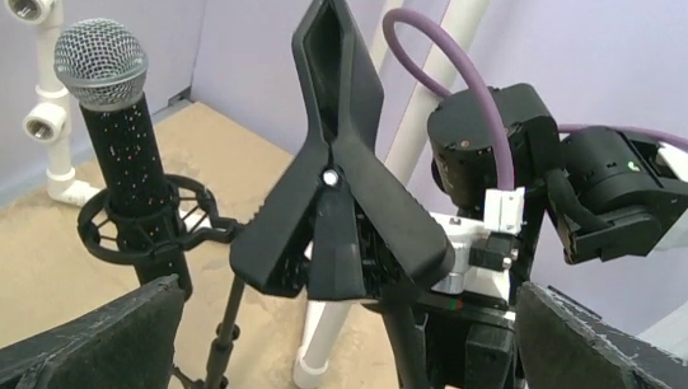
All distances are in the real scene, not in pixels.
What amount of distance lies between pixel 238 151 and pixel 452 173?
0.680m

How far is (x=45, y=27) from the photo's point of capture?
0.585 meters

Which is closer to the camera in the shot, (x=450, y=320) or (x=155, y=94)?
(x=450, y=320)

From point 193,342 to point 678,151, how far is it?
0.544 meters

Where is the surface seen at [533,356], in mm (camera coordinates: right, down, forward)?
(45, 39, 126)

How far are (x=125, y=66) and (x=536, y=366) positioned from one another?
291 mm

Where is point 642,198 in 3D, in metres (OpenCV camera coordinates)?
(0.181, 0.003, 0.318)

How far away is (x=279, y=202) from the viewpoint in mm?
132

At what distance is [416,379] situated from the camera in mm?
227

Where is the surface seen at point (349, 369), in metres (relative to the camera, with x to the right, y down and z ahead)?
(0.007, 0.221, 0.688)

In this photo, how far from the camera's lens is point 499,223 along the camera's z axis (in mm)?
237

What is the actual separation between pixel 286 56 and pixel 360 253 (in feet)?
2.710

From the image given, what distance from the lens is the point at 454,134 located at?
0.302 m

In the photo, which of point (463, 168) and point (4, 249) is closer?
point (463, 168)

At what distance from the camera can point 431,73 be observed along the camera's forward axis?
0.390m

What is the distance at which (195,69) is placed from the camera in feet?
3.348

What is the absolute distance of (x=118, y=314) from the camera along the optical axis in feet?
0.369

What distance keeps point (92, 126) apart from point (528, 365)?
309mm

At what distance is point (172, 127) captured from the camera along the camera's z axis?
0.937 metres

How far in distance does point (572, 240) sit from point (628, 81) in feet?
1.518

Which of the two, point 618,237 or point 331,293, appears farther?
point 618,237

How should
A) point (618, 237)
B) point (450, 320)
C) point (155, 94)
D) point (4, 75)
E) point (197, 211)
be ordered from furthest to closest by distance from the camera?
1. point (155, 94)
2. point (4, 75)
3. point (197, 211)
4. point (618, 237)
5. point (450, 320)

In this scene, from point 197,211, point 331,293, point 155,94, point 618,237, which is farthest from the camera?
point 155,94
